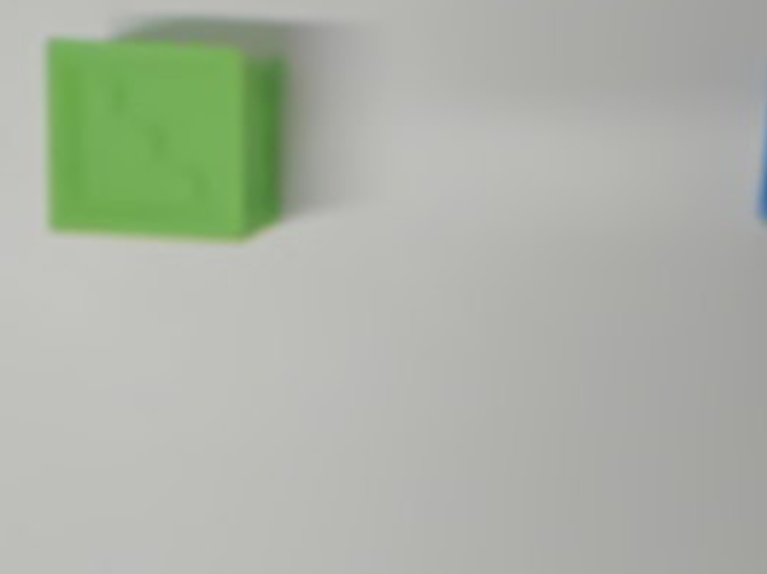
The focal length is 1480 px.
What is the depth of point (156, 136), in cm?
42.0
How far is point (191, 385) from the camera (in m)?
0.482
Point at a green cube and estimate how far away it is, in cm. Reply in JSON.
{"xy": [165, 127], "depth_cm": 41.9}
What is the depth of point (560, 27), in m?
0.462
